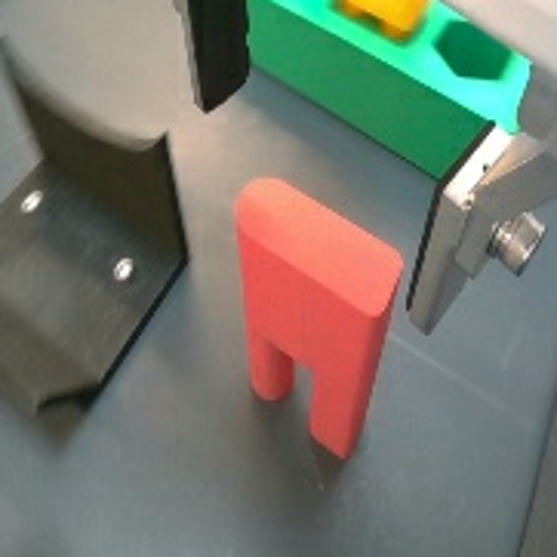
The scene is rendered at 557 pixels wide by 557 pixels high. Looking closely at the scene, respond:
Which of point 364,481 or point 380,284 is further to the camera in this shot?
point 364,481

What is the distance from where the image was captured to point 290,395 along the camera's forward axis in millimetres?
254

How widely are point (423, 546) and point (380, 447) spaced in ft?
0.127

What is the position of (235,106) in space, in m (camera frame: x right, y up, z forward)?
(-0.032, 0.096, 0.355)

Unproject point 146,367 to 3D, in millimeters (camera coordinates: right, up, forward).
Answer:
(-71, -36, 261)

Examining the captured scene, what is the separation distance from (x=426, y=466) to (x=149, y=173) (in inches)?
7.06

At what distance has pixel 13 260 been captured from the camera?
285 mm

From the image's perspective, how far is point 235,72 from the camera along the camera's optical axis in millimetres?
160

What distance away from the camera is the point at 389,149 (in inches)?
13.13

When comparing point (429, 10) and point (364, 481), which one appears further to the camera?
point (429, 10)

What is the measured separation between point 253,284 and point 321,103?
0.192 metres

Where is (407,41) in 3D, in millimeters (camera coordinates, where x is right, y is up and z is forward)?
(84, 115, 306)

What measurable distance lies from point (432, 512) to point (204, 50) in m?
0.184

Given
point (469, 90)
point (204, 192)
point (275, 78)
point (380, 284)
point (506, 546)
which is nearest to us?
point (380, 284)

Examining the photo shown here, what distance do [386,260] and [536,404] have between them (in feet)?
0.460

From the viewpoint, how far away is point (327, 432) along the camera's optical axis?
0.230 m

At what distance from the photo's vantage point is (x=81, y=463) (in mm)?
239

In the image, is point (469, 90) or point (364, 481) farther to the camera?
point (469, 90)

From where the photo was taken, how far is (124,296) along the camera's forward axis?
27.3cm

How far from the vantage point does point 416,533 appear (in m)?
0.222

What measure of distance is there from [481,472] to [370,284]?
12.2cm

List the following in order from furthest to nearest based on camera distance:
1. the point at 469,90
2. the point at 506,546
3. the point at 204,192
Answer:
the point at 204,192, the point at 469,90, the point at 506,546

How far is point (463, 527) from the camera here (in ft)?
0.730
